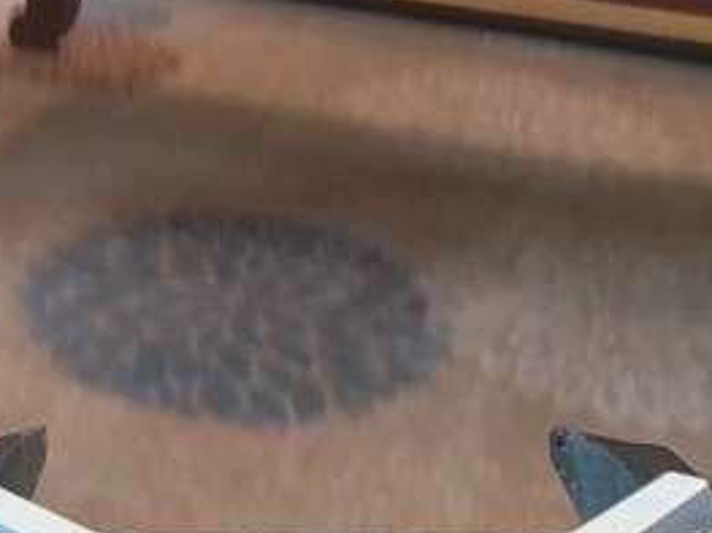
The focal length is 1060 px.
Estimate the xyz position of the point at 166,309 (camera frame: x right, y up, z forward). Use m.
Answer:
(-0.164, -0.037, 0.905)

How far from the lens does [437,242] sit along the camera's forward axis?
1106 mm

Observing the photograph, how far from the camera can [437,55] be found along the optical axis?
1755 millimetres

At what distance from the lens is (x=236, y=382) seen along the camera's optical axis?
82.2 centimetres

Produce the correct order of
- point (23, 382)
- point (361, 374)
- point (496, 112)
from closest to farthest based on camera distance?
1. point (23, 382)
2. point (361, 374)
3. point (496, 112)

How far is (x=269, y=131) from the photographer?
1.343 meters

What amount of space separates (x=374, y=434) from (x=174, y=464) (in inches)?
5.96

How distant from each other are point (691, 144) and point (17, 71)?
932 mm

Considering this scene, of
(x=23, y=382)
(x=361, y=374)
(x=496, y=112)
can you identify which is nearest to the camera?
(x=23, y=382)

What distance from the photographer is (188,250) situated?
1.012 metres

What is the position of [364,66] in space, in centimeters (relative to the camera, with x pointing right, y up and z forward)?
(1.0, 31.4, 165.4)

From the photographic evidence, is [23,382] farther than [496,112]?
No

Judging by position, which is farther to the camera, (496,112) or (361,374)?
(496,112)

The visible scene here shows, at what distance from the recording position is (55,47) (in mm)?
1546

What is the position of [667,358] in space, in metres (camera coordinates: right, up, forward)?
(0.266, -0.078, 0.950)

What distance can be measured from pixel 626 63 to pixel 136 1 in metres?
0.866

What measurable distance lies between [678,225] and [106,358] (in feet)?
2.276

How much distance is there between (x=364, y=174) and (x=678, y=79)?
0.789m

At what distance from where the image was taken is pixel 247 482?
0.719 m

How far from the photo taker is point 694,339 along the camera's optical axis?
98.8 cm

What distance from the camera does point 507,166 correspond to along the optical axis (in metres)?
1.325

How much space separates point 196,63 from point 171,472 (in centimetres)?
96.4
